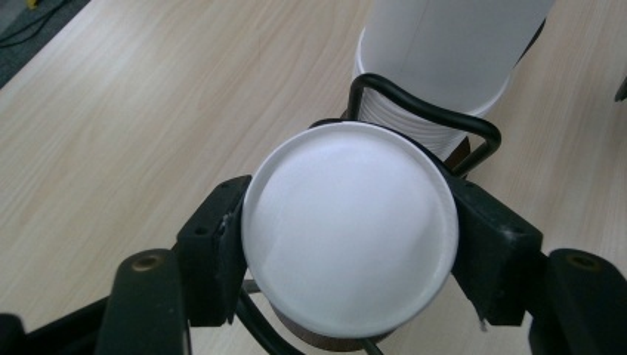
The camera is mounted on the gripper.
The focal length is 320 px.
depth to the point at (210, 164): 26.2 cm
can see the top cup: yes
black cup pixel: not in the image
distance the point at (27, 197) to the point at (105, 230): 7.6 cm
